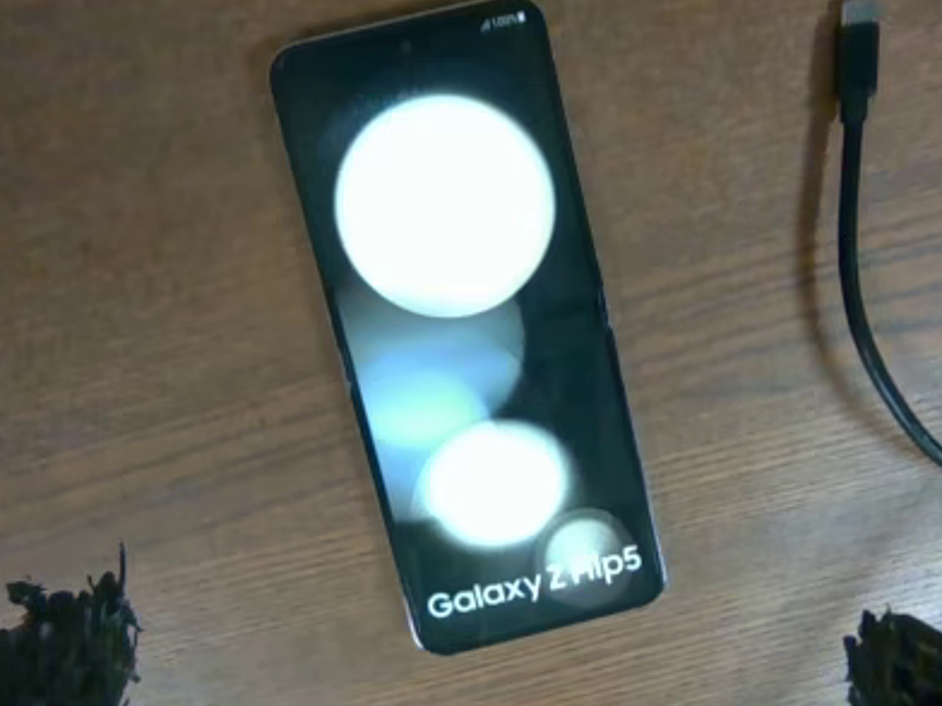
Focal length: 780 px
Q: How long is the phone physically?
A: 16.3 cm.
